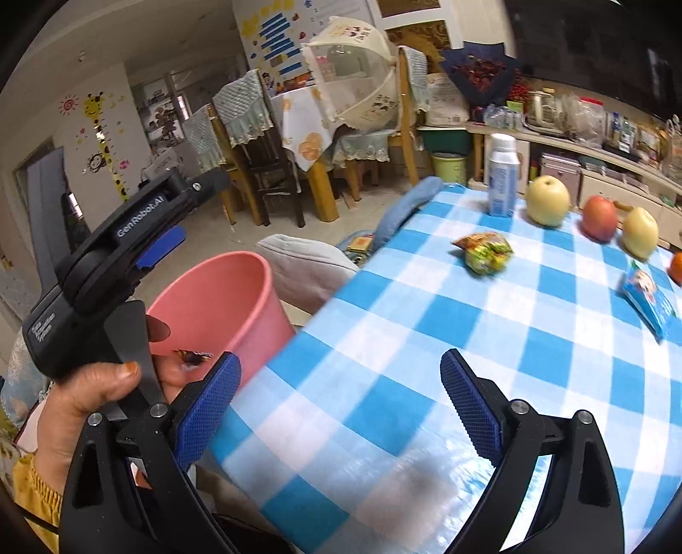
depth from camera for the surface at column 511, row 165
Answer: About 30.8 centimeters
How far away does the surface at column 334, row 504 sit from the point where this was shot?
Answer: About 14.0 centimeters
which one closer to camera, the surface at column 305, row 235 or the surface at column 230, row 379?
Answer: The surface at column 230, row 379
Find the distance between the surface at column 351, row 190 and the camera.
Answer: About 163.4 centimeters
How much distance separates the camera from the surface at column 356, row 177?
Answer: About 159.3 centimeters
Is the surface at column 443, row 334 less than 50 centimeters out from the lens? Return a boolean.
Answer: True
